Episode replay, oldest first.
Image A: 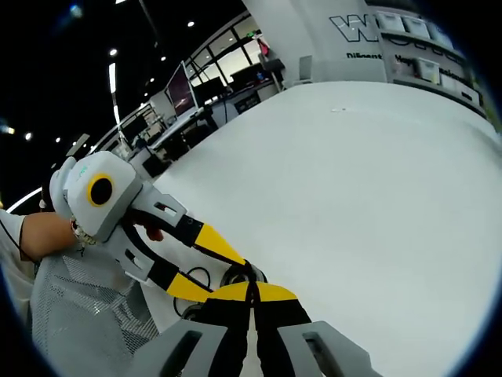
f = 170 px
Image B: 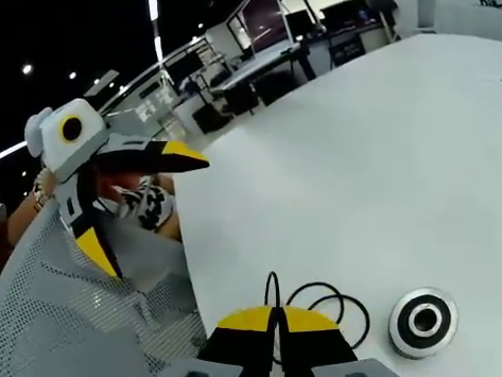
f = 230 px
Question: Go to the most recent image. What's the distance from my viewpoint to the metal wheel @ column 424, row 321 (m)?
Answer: 0.075

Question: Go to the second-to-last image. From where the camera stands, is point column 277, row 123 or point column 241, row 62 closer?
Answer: point column 277, row 123

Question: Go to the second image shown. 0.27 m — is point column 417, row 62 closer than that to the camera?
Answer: No.

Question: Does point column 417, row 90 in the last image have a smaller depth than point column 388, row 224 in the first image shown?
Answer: No.

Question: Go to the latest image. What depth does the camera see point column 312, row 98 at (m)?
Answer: 0.454

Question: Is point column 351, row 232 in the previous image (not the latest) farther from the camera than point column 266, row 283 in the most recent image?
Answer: No.

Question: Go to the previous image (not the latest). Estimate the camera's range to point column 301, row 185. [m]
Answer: 0.218

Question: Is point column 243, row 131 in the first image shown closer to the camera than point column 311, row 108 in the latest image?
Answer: No.

